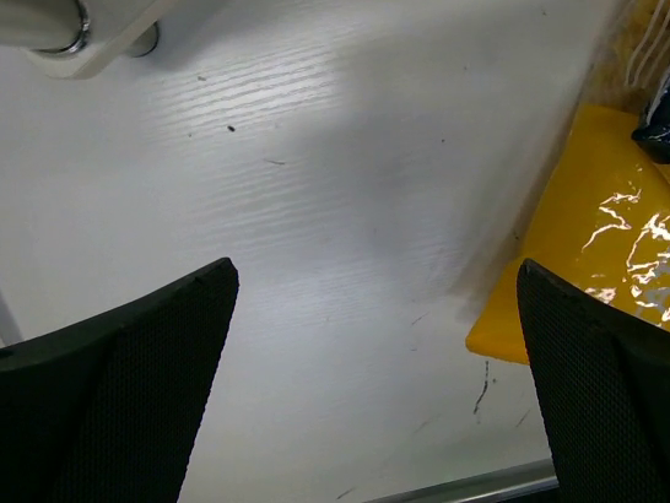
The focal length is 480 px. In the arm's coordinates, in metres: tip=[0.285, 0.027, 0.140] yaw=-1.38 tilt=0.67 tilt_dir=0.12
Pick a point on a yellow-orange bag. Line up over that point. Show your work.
Yellow-orange bag: pixel (626, 270)
Where the gripper would land: (369, 193)
Error right in the picture ≈ 0.128 m
Error up in the picture ≈ -0.031 m
Picture right, in the arm's axes = (cos(yaw), sin(yaw)) = (cos(-1.38), sin(-1.38)) = (0.190, -0.982)
Picture up, in the arm's axes = (-sin(yaw), cos(yaw)) = (0.982, 0.190)
Move = error right × picture right + error up × picture up = 0.128 × (0.190, -0.982) + (-0.031) × (0.982, 0.190) = (-0.006, -0.132) m
Goal = tip + move = (0.285, 0.027) + (-0.006, -0.132) = (0.279, -0.105) m
Length of the move = √((-0.006)² + (-0.132)²) = 0.132 m
Already lined up (within 0.02 m)? 0.132 ≥ 0.02, so no
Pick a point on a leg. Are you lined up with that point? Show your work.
Leg: pixel (37, 17)
Where the gripper would land: (369, 193)
Error right in the picture ≈ -0.110 m
Error up in the picture ≈ 0.076 m
Picture right, in the arm's axes = (cos(yaw), sin(yaw)) = (cos(-1.38), sin(-1.38)) = (0.190, -0.982)
Picture up, in the arm's axes = (-sin(yaw), cos(yaw)) = (0.982, 0.190)
Move = error right × picture right + error up × picture up = -0.110 × (0.190, -0.982) + 0.076 × (0.982, 0.190) = (0.054, 0.122) m
Goal = tip + move = (0.285, 0.027) + (0.054, 0.122) = (0.339, 0.149) m
Length of the move = √(0.054² + 0.122²) = 0.133 m
Lined up (within 0.02 m)? 0.133 ≥ 0.02, so no
